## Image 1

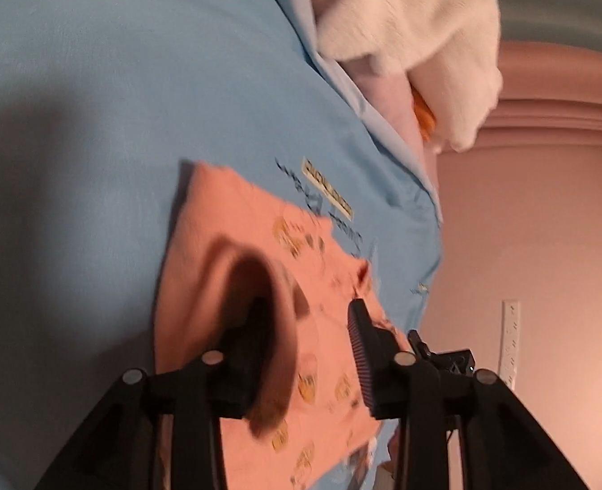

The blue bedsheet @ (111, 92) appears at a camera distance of 3 inches.
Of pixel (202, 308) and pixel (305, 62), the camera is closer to pixel (202, 308).
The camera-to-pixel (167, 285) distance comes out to 4 inches.
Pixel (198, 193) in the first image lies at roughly 4 inches from the camera.
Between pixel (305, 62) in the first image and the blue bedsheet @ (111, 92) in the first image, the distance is 6 inches.
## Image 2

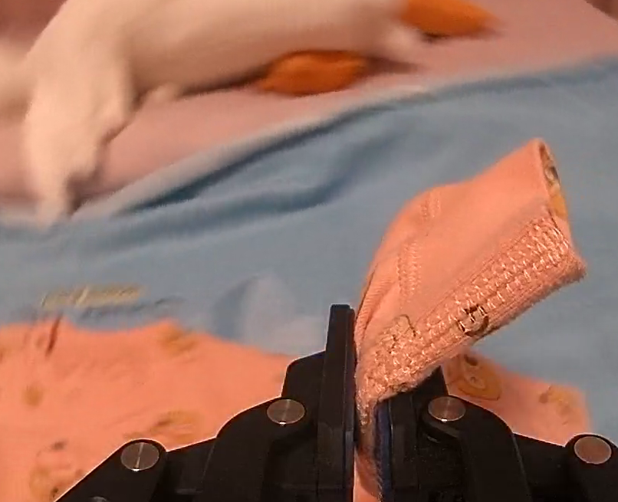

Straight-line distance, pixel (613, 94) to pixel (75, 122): 22 inches.
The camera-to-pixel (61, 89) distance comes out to 17 inches.
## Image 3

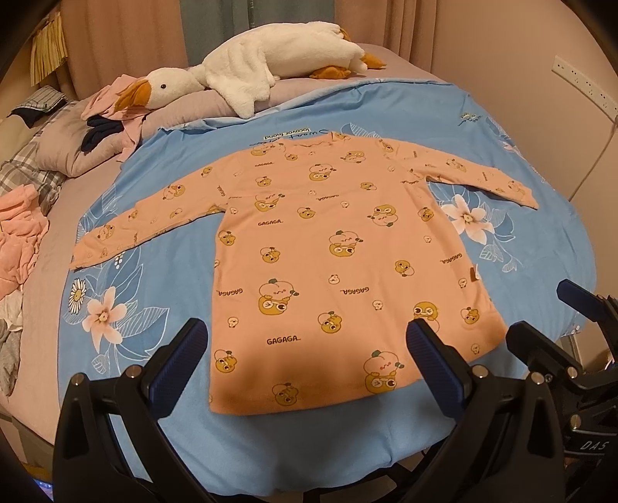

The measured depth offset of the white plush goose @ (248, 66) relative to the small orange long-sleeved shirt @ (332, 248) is 5 inches.
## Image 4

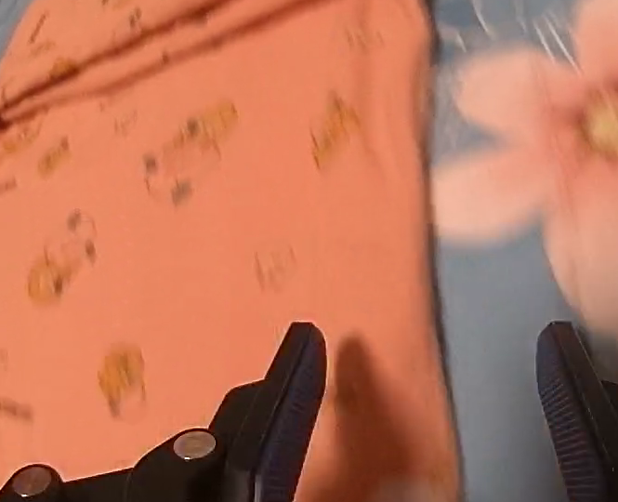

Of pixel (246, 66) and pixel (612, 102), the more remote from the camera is pixel (246, 66).
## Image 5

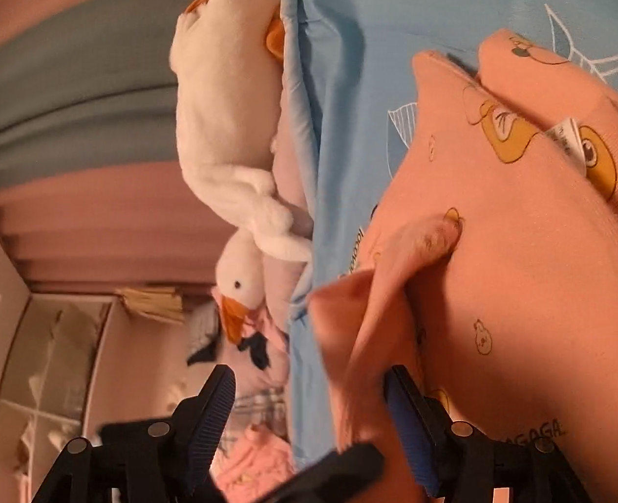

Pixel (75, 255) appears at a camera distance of 48 inches.
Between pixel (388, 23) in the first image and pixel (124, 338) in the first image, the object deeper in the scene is pixel (388, 23) in the first image.
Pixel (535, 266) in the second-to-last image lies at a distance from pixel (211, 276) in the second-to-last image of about 4 inches.
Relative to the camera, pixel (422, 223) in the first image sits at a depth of 20 inches.
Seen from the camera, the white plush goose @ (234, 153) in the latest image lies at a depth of 17 inches.
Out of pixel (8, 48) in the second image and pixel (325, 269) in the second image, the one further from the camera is pixel (8, 48) in the second image.
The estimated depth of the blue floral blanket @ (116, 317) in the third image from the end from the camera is 11 inches.
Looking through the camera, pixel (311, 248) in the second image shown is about 15 inches away.
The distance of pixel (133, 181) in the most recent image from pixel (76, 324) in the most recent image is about 36 inches.
